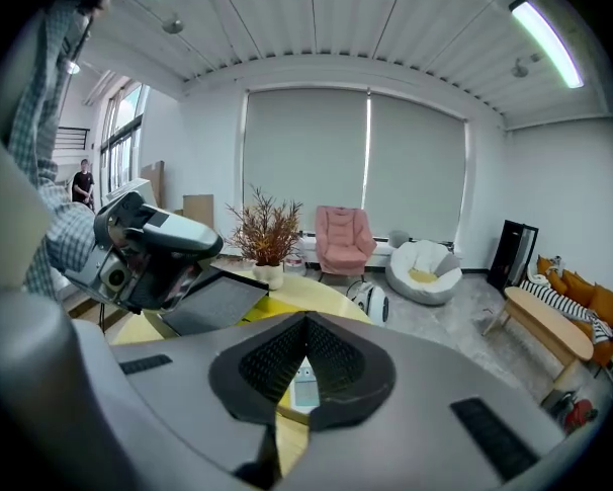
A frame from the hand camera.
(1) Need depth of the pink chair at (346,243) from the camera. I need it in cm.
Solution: 175
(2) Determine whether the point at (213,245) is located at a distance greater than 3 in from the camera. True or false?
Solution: True.
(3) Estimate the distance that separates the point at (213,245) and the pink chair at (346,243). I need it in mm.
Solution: 1709
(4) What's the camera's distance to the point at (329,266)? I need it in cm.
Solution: 148
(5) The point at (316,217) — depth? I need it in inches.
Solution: 72
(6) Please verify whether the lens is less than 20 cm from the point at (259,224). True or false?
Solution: False.
